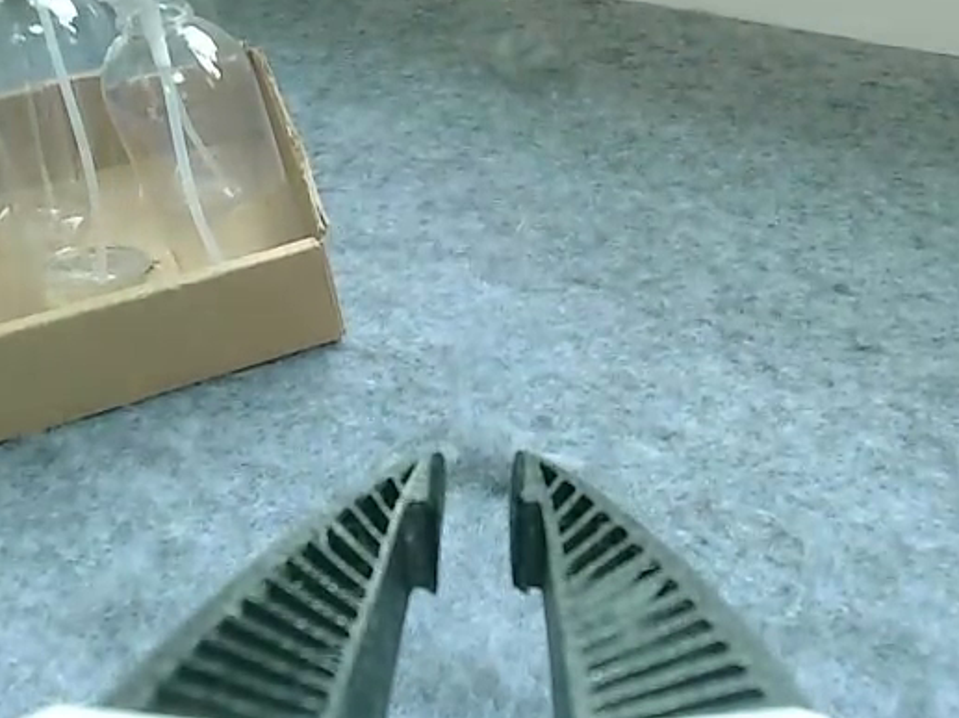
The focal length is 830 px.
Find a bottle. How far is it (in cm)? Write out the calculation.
Position in the image: (186, 110)
Endpoints: (102, 80), (235, 39)
Span in pixels = √((235 - 102)² + (80 - 39)²) = 139 px
Real span ≈ 3.7 cm
Distance from the camera = focal length · real span / span in pixels = 830 · 3.7 / 139 = 22.1 cm
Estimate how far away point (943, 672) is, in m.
0.186
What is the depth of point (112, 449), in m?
0.244
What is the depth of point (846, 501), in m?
0.218
